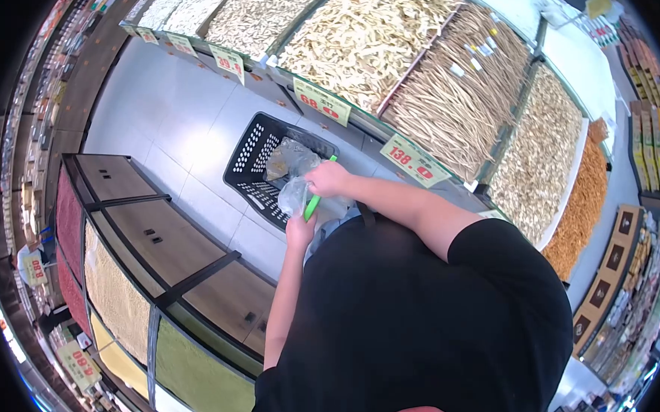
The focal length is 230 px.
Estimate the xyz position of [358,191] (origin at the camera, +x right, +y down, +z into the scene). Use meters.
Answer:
(0.064, -0.033, 0.524)

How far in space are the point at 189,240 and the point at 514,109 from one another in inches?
69.90

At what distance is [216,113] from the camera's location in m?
1.476

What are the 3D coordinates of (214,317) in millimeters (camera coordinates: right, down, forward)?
(-511, 479, 830)

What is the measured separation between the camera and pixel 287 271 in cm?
51.6

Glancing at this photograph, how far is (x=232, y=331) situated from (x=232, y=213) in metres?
0.899

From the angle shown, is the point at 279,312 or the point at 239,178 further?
the point at 239,178

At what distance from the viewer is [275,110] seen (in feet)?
4.650

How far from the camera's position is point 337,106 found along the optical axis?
0.653 meters

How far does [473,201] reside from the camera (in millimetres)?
664

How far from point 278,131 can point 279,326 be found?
1.105m

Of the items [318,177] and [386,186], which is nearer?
[386,186]

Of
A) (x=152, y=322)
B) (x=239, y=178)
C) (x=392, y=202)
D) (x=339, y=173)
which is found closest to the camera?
(x=392, y=202)

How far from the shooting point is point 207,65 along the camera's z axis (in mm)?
1302

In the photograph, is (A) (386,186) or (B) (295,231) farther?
(B) (295,231)

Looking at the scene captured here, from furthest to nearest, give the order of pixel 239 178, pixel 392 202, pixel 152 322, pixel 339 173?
1. pixel 239 178
2. pixel 152 322
3. pixel 339 173
4. pixel 392 202

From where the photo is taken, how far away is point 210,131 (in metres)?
1.549

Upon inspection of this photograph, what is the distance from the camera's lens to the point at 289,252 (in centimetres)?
55.7

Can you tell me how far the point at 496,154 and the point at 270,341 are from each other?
0.869 metres

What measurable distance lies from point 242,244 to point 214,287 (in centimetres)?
54.9

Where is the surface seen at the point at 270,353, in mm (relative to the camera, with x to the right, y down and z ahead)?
(-118, 282, 368)

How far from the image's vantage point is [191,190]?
5.247 feet

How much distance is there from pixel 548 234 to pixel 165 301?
5.127 feet
